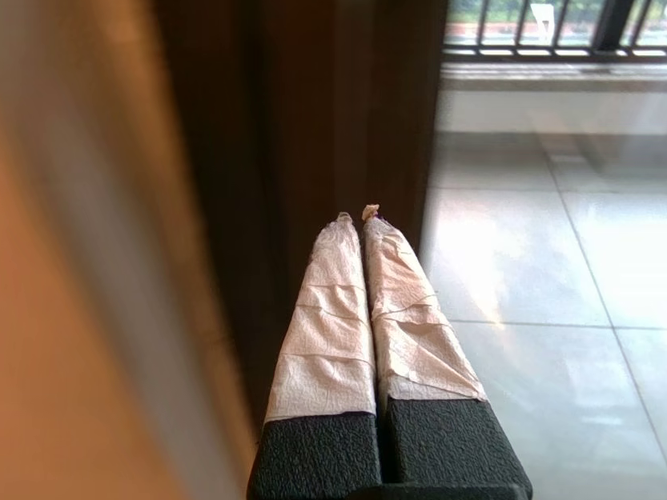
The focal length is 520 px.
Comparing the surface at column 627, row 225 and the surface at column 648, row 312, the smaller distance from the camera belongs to the surface at column 648, row 312.
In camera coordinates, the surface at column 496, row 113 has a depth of 5ft.
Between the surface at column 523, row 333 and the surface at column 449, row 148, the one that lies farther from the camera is the surface at column 449, row 148.
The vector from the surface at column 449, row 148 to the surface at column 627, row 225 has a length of 2ft.
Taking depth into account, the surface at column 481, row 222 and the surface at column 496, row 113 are 1ft apart.
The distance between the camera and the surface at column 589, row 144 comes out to 5ft.
